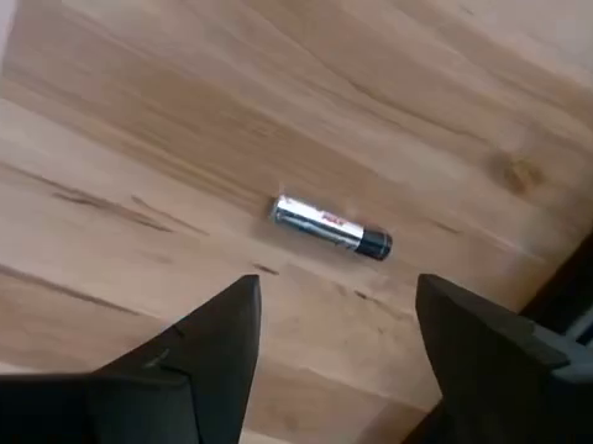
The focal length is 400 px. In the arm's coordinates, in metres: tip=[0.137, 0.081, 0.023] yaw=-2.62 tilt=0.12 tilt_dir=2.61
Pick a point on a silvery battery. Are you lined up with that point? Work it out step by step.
Silvery battery: at (329, 228)
Spot straight below the gripper: (332, 238)
Gap right in the image: about -0.002 m
Gap up in the image: about 0.003 m
Image right, in the arm's axes = (cos(yaw), sin(yaw)) = (cos(-2.62), sin(-2.62)) = (-0.867, -0.498)
Image up, in the arm's axes = (-sin(yaw), cos(yaw)) = (0.498, -0.867)
Move = gap right * image right + gap up * image up = -0.002 * (-0.867, -0.498) + 0.003 * (0.498, -0.867) = (0.003, -0.002) m
New position = tip + move = (0.137, 0.081) + (0.003, -0.002) = (0.140, 0.079) m
Distance to move = sqrt(0.003^2 + (-0.002)^2) = 0.004 m
Lined up (within 0.02 m)? 0.004 < 0.02, so yes
